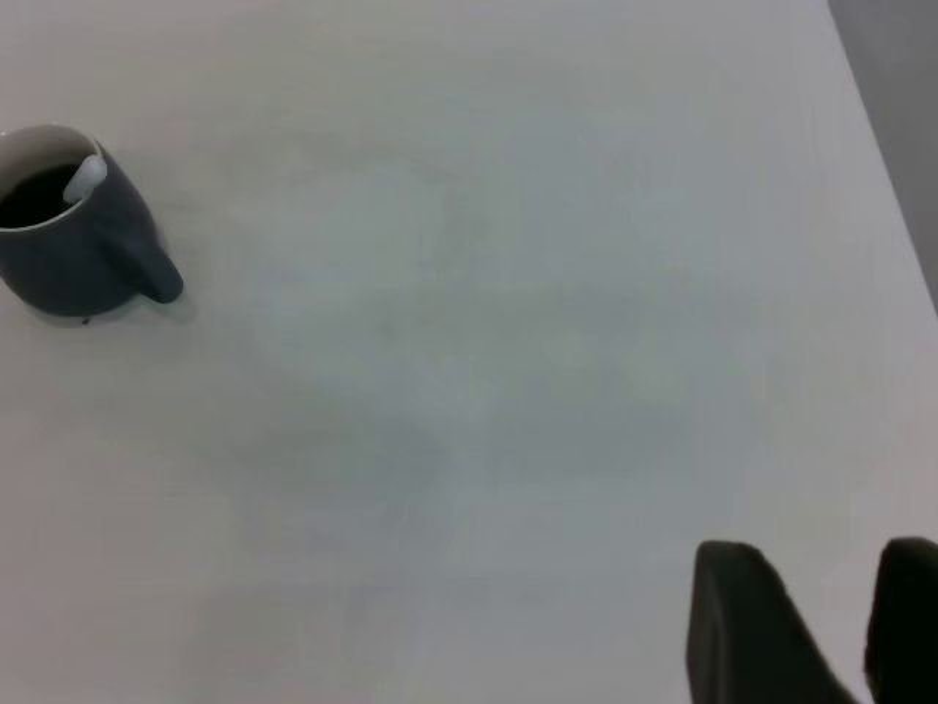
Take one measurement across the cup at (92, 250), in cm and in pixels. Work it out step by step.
Actual span ≈ 11.2 cm
Opposite edges: (92, 137), (92, 317)
Span in the image = 317 - 137 = 180 px
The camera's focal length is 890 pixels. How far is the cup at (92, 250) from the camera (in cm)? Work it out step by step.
Distance = focal length · actual span / span in the image = 890 · 11.2 / 180 = 55.4 cm
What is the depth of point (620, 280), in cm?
56.2
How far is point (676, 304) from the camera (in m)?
0.553
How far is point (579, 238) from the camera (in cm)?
57.8
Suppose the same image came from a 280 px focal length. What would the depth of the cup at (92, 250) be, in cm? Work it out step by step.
Distance = focal length · actual span / span in the image = 280 · 11.2 / 180 = 17.4 cm
